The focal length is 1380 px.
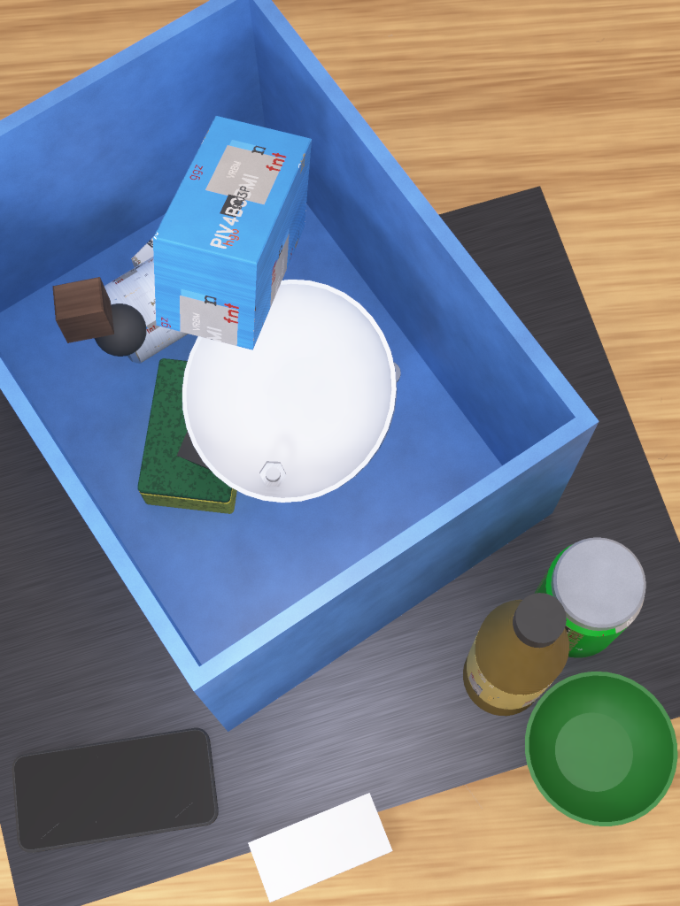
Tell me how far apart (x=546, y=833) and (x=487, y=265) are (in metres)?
0.453

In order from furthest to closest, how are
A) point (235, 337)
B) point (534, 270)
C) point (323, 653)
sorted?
point (534, 270), point (323, 653), point (235, 337)

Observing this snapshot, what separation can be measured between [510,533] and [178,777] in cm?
30.4

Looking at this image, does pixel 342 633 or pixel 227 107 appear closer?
pixel 342 633

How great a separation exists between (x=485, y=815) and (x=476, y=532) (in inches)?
8.71

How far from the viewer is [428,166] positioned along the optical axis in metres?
1.165

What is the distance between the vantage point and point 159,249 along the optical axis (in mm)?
857

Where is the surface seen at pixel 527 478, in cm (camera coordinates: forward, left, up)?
(87.9, -12.0, -1.6)

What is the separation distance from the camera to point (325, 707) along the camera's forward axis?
3.375 feet

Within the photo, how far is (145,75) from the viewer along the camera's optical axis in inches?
38.21

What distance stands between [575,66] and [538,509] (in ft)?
1.379

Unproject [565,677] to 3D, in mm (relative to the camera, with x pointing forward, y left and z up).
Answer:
(1033, -169, -168)

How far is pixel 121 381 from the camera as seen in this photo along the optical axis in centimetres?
110.7

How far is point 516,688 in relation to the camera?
0.893m

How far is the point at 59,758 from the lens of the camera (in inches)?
39.84

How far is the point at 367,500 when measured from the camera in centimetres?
107.4

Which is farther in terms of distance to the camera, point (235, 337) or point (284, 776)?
point (284, 776)
